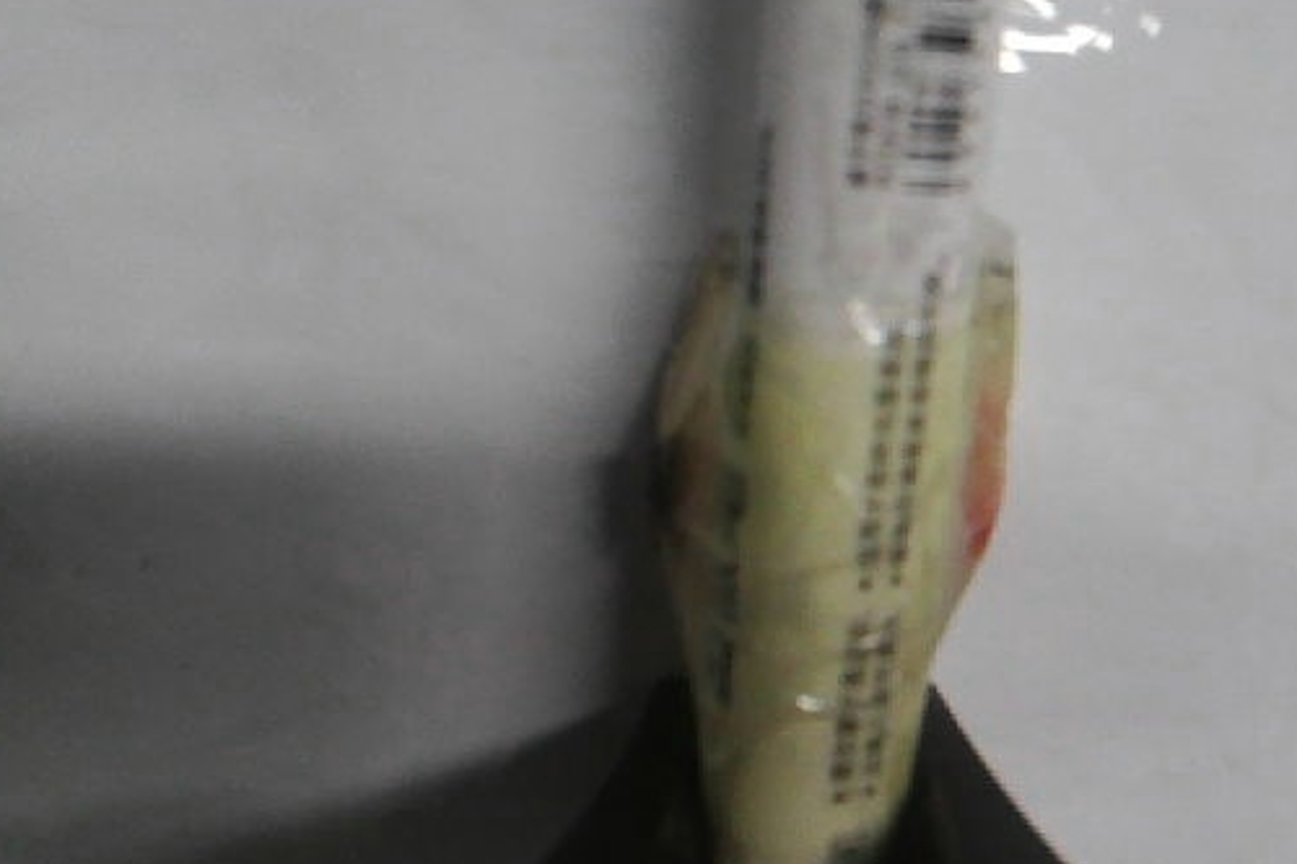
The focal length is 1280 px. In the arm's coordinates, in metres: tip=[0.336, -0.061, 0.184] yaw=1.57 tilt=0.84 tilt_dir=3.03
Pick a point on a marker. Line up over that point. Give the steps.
Marker: pixel (862, 439)
Going straight down, the gripper lands at: (793, 776)
Gap right in the image ≈ -0.003 m
Gap up in the image ≈ 0.010 m
Image right, in the arm's axes = (cos(yaw), sin(yaw)) = (cos(1.57), sin(1.57)) = (0.001, 1.000)
Image up, in the arm's axes = (-sin(yaw), cos(yaw)) = (-1.000, 0.001)
Move = gap right × image right + gap up × image up = -0.003 × (0.001, 1.000) + 0.010 × (-1.000, 0.001) = (-0.010, -0.003) m
Goal = tip + move = (0.336, -0.061) + (-0.010, -0.003) = (0.326, -0.064) m
Distance to move = √((-0.010)² + (-0.003)²) = 0.010 m
Lined up to begin with (within 0.02 m)? 0.010 < 0.02, so yes
